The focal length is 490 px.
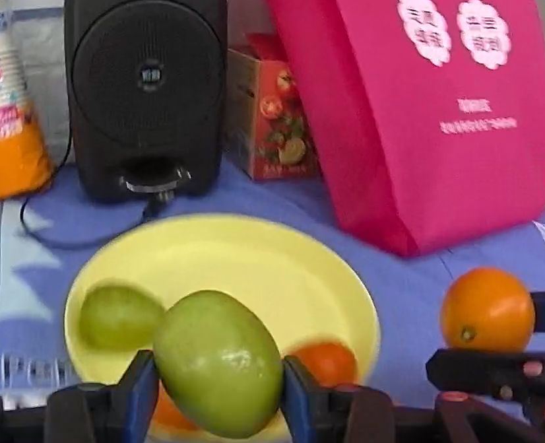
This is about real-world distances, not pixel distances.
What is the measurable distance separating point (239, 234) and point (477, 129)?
0.847 feet

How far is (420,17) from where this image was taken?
426 mm

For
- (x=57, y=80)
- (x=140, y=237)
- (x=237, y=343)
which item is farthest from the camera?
(x=57, y=80)

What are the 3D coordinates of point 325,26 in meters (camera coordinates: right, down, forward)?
(0.047, -0.164, 0.393)

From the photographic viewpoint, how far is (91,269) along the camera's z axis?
1.049ft

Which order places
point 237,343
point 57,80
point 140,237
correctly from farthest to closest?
point 57,80 → point 140,237 → point 237,343

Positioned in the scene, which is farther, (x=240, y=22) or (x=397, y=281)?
(x=240, y=22)

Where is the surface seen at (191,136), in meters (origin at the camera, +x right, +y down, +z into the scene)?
(-0.068, -0.073, 0.419)

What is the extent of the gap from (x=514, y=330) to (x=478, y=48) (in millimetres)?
373

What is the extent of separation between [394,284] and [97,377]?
0.231 metres

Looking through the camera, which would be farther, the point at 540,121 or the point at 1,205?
the point at 540,121

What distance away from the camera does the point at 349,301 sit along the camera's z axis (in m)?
0.335

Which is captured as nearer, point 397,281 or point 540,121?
point 397,281

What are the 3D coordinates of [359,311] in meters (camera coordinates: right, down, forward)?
(0.059, 0.059, 0.323)

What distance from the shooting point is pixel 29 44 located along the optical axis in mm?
450

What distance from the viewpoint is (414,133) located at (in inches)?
15.75

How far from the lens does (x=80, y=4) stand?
0.342m

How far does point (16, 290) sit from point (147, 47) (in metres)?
0.213

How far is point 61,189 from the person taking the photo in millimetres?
442

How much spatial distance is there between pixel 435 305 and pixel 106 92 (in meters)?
0.308

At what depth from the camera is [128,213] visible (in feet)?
1.384

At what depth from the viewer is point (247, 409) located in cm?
13.4

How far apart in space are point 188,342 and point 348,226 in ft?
0.987
